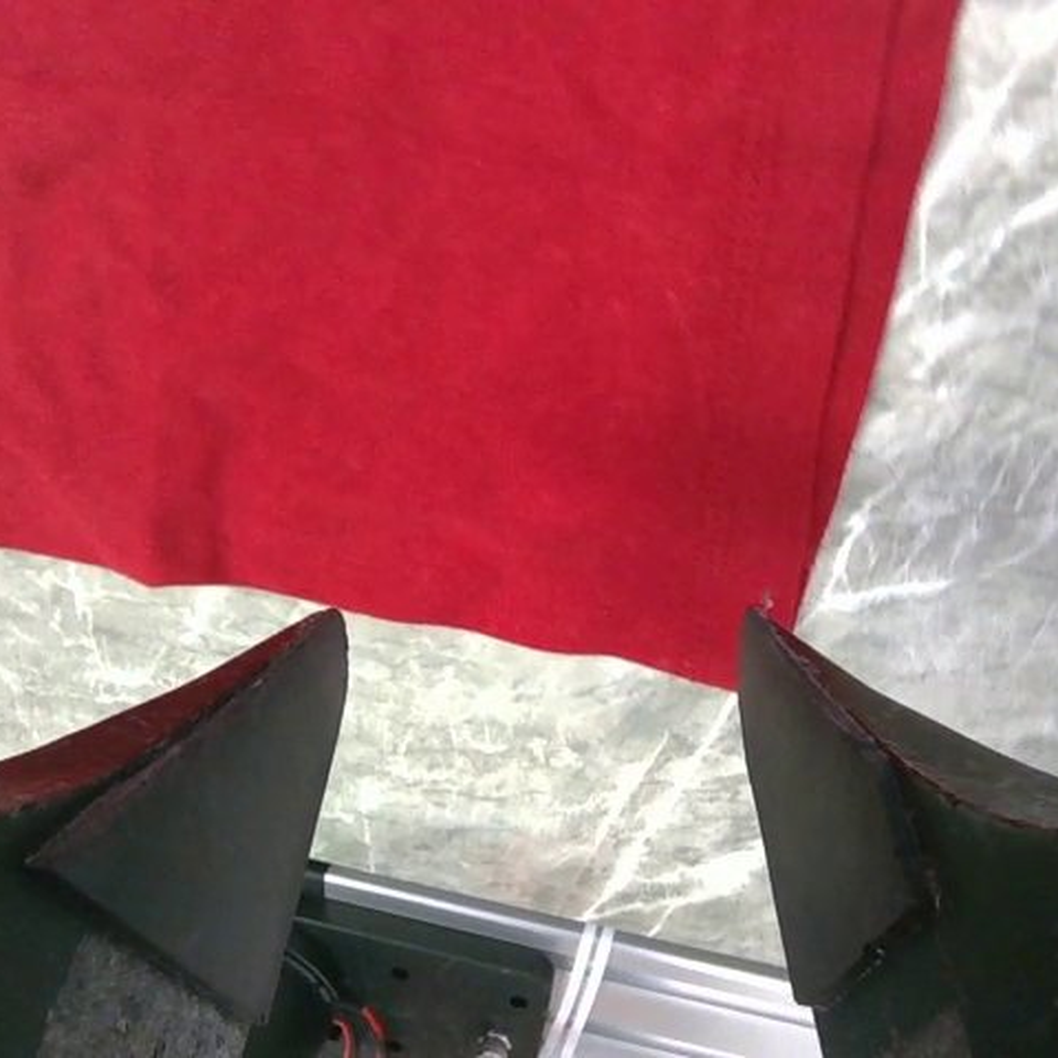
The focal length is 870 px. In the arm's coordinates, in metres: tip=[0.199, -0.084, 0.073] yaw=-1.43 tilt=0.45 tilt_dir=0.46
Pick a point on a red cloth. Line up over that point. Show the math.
Red cloth: pixel (466, 314)
Where the gripper would land: (589, 488)
Error right in the picture ≈ -0.028 m
Error up in the picture ≈ 0.040 m
Picture right, in the arm's axes = (cos(yaw), sin(yaw)) = (cos(-1.43), sin(-1.43)) = (0.140, -0.990)
Picture up, in the arm's axes = (-sin(yaw), cos(yaw)) = (0.990, 0.140)
Move = error right × picture right + error up × picture up = -0.028 × (0.140, -0.990) + 0.040 × (0.990, 0.140) = (0.036, 0.033) m
Target = tip + move = (0.199, -0.084) + (0.036, 0.033) = (0.235, -0.051) m
Distance to move = √(0.036² + 0.033²) = 0.049 m
Lined up before the move (within 0.02 m)? 0.049 ≥ 0.02, so no
